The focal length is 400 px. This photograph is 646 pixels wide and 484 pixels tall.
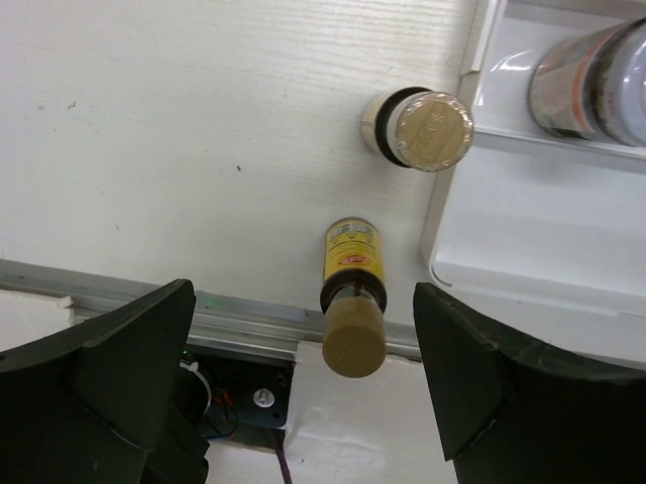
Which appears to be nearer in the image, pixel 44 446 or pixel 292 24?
pixel 44 446

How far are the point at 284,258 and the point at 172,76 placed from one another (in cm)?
15.9

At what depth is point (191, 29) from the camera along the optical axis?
0.274 meters

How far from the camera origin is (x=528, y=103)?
10.44 inches

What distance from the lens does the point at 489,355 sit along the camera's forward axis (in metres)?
0.083

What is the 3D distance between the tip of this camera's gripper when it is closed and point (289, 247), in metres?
0.171

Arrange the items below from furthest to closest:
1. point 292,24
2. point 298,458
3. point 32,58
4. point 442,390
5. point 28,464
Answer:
1. point 298,458
2. point 32,58
3. point 292,24
4. point 442,390
5. point 28,464

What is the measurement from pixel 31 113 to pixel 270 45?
0.193 m

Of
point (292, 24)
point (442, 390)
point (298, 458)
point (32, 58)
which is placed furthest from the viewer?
point (298, 458)

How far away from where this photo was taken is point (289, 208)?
308 mm

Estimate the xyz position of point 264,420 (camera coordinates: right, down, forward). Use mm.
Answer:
(-47, 163, 367)

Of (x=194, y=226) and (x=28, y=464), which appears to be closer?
(x=28, y=464)

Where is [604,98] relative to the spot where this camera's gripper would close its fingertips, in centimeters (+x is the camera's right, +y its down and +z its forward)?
(14.1, -8.6, 3.5)

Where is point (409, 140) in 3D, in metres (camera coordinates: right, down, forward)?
(0.033, -0.038, 0.141)

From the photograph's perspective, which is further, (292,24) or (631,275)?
(631,275)

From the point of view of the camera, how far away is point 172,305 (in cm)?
13.0

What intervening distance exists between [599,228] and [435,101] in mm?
230

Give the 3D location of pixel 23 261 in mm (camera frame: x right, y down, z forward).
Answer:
(-257, 14, 345)

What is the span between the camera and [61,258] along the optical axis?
340 mm

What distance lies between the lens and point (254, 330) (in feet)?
1.156

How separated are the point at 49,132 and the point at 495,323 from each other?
0.343 meters

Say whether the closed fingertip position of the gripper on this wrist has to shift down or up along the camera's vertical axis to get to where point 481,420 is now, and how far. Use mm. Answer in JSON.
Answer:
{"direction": "down", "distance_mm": 22}

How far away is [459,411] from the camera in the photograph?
0.101 m

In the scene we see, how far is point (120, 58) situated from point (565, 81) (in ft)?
0.953

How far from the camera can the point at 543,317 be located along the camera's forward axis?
0.319 m

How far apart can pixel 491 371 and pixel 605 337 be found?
314 millimetres

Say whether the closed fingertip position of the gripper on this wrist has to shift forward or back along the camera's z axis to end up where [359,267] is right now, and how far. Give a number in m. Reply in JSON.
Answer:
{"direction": "forward", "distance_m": 0.065}
